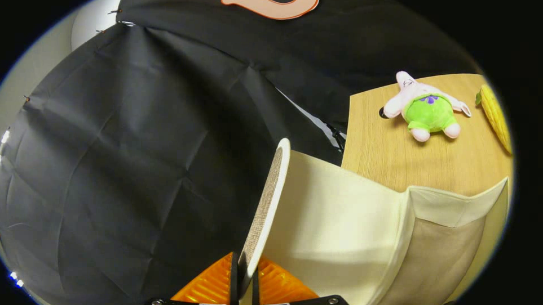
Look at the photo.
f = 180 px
Judging by eye, the point at (172, 245) is 0.507 meters from the camera.
Of the two, the point at (400, 169) and the point at (191, 153), the farther is the point at (191, 153).
The actual distance between the point at (283, 300) and the point at (282, 292) is close to 0.008 meters.
The point at (158, 169) has a depth from the camera of 0.560 meters.
